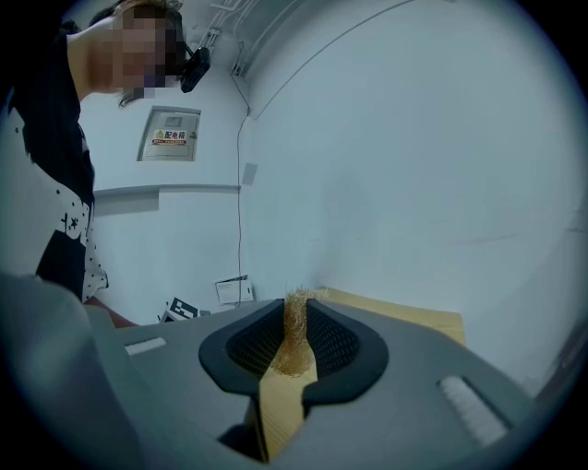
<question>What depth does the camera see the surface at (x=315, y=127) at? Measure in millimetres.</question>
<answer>It's roughly 597 millimetres from the lens.</answer>
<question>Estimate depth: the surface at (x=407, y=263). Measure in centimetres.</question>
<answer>Depth: 38.3 centimetres.</answer>
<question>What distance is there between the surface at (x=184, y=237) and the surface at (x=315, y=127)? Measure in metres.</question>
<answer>About 1.125 metres, straight-line.</answer>
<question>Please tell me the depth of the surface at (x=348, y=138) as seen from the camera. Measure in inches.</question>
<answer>It's roughly 19.0 inches from the lens.</answer>
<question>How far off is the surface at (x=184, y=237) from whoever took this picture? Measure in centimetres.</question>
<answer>Approximately 88.6 centimetres.</answer>
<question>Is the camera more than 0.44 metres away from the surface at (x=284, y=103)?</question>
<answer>yep</answer>
